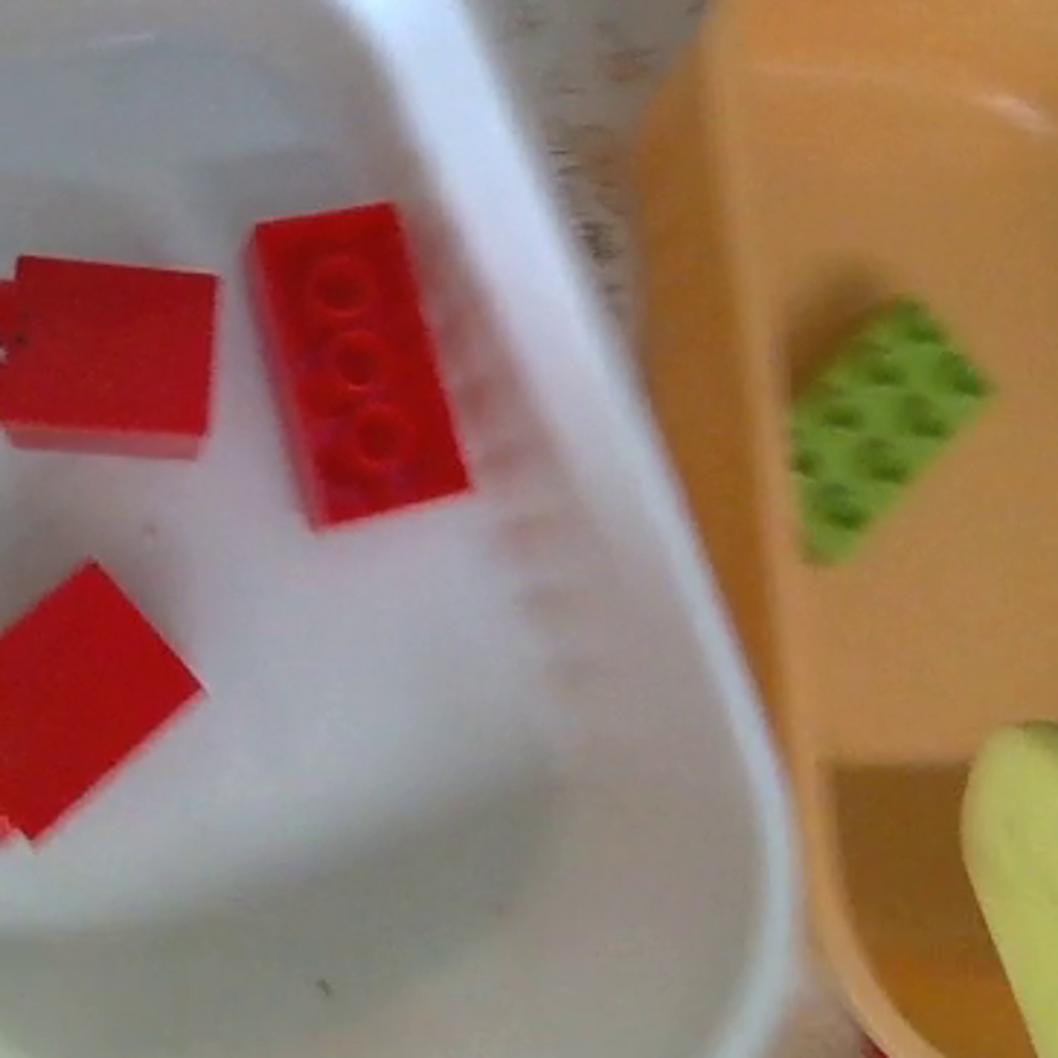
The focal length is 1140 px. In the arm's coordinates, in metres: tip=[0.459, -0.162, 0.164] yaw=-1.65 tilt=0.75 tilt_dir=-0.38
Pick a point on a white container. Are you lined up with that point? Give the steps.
White container: pixel (460, 826)
Going straight down, the gripper lands at: (210, 730)
Offset right in the picture ≈ 0.053 m
Offset up in the picture ≈ -0.021 m
Picture right, in the arm's axes = (cos(yaw), sin(yaw)) = (cos(-1.65), sin(-1.65)) = (-0.079, -0.997)
Picture up, in the arm's axes = (-sin(yaw), cos(yaw)) = (0.997, -0.079)
Move = offset right · picture right + offset up · picture up = 0.053 · (-0.079, -0.997) + (-0.021) · (0.997, -0.079) = (-0.025, -0.051) m
Target = tip + move = (0.459, -0.162) + (-0.025, -0.051) = (0.434, -0.213) m
Distance to move = √((-0.025)² + (-0.051)²) = 0.057 m
Lined up (within 0.02 m)? 0.057 ≥ 0.02, so no
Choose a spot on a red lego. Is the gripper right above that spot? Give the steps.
Red lego: pixel (65, 696)
Going straight down, the gripper lands at: (210, 730)
Offset right in the picture ≈ -0.029 m
Offset up in the picture ≈ 0.007 m
Picture right, in the arm's axes = (cos(yaw), sin(yaw)) = (cos(-1.65), sin(-1.65)) = (-0.079, -0.997)
Picture up, in the arm's axes = (-sin(yaw), cos(yaw)) = (0.997, -0.079)
Move = offset right · picture right + offset up · picture up = -0.029 · (-0.079, -0.997) + 0.007 · (0.997, -0.079) = (0.009, 0.028) m
Target = tip + move = (0.459, -0.162) + (0.009, 0.028) = (0.468, -0.134) m
Distance to move = √(0.009² + 0.028²) = 0.029 m
Lined up (within 0.02 m)? 0.029 ≥ 0.02, so no
